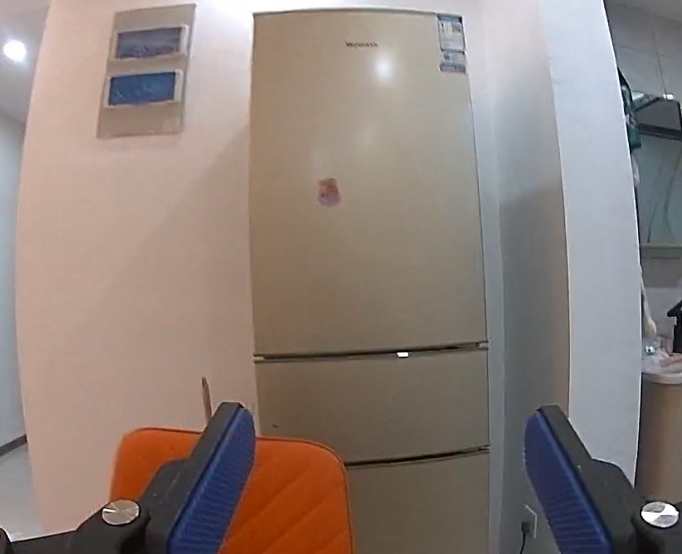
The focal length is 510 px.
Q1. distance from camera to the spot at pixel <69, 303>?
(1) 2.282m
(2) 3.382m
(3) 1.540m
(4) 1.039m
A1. (3)

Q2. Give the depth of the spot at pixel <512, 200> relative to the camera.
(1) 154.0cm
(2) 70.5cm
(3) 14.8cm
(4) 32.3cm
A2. (1)

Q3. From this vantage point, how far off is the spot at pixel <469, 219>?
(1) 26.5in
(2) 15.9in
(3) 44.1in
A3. (3)

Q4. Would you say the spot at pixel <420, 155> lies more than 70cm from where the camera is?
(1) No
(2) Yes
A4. (2)

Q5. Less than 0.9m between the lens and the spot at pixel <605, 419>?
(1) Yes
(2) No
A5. (2)

